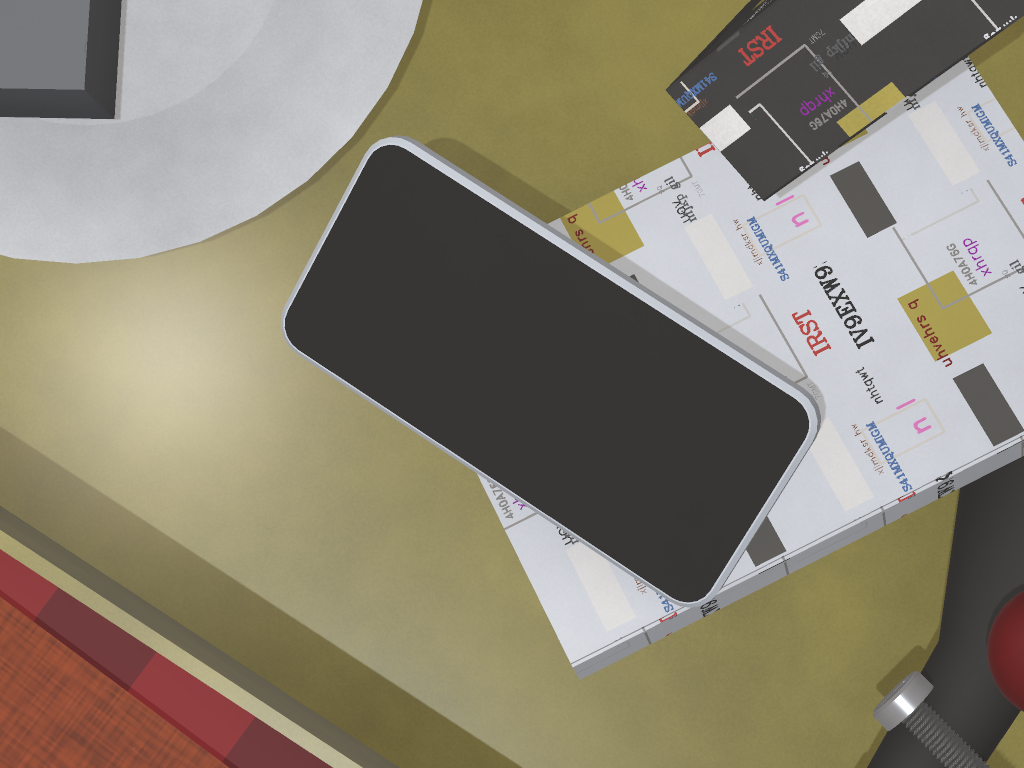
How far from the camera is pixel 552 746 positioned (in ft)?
2.57

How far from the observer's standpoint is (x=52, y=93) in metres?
0.76

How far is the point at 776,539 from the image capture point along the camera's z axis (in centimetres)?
71.1

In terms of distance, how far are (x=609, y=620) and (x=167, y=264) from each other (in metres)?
0.20

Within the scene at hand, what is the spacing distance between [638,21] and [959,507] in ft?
0.63

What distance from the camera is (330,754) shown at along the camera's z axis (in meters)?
0.67

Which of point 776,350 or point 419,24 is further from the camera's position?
point 419,24

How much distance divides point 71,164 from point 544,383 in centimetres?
19.1

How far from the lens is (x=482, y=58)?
809mm

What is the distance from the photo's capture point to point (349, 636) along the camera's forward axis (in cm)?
78.6

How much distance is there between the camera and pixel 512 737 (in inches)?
30.82

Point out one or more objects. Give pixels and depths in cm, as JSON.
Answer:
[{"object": "phone", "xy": [548, 371], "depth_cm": 70.0}]

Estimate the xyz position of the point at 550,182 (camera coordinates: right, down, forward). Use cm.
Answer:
(1.3, -6.6, 80.4)

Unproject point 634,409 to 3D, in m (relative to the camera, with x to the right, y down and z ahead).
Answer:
(0.035, 0.007, 0.695)

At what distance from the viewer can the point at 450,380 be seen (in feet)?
2.33

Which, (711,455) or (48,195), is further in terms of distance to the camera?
(48,195)

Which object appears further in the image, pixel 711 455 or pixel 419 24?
pixel 419 24

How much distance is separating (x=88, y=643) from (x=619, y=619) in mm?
184
